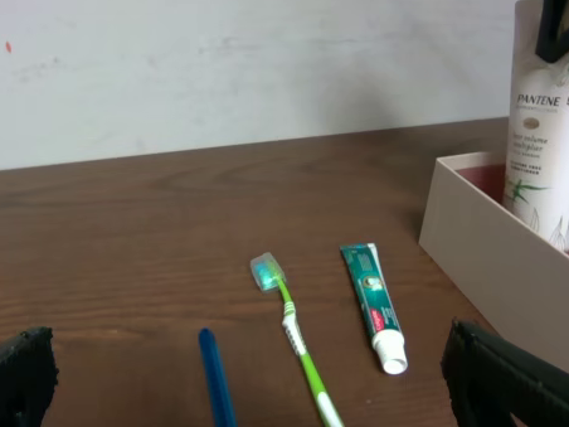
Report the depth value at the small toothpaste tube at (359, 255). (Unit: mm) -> 367 mm.
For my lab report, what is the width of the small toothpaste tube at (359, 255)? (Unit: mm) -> 23 mm.
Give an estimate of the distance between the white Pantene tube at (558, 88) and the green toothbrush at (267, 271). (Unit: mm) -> 250 mm.
